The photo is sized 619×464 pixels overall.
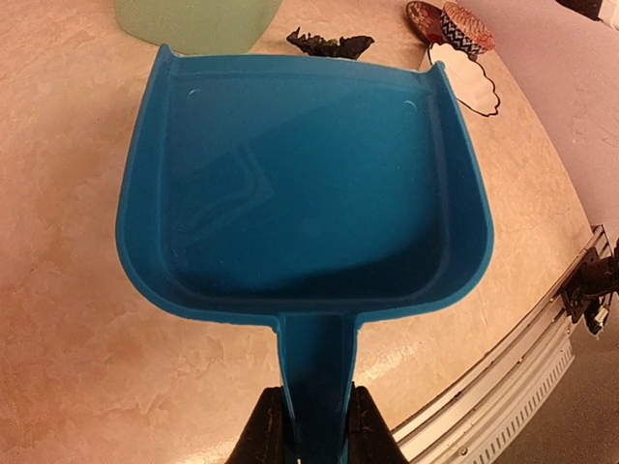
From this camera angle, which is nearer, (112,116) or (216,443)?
(216,443)

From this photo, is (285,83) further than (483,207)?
Yes

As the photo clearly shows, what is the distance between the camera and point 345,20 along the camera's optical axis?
1.448ft

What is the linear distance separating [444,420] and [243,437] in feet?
1.047

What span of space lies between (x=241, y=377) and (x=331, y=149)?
0.680 feet

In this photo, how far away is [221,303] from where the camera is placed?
95 mm

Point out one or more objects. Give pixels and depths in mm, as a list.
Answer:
- white scalloped bowl [466,86]: 483 mm
- blue dustpan [301,185]: 117 mm
- patterned bowl [455,21]: 455 mm

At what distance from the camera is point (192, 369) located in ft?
0.798

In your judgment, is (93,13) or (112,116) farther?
(93,13)

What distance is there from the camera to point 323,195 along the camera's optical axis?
0.383ft

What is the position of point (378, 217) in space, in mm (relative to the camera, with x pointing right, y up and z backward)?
(24, 5, -116)

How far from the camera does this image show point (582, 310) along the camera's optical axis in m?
0.437

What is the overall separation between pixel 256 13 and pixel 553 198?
1.837ft

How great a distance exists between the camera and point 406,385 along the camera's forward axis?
302mm

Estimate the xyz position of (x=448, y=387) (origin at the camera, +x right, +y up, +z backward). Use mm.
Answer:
(146, -164, -317)

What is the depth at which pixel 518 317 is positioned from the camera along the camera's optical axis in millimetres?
385

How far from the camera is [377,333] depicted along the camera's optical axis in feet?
1.010

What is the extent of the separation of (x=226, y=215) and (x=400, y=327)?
25.7cm
